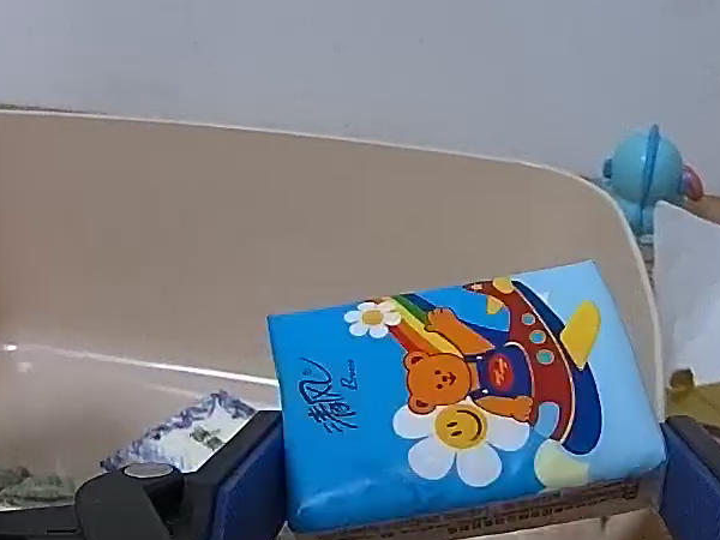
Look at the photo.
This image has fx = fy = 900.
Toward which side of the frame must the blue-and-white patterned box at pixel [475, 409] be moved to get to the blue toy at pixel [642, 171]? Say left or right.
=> Right.
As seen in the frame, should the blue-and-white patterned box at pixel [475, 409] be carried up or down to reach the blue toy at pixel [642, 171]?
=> Up.
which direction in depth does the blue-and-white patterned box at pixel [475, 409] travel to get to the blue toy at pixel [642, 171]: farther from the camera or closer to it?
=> Farther.
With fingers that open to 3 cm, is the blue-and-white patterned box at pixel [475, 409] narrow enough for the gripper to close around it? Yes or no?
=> No.
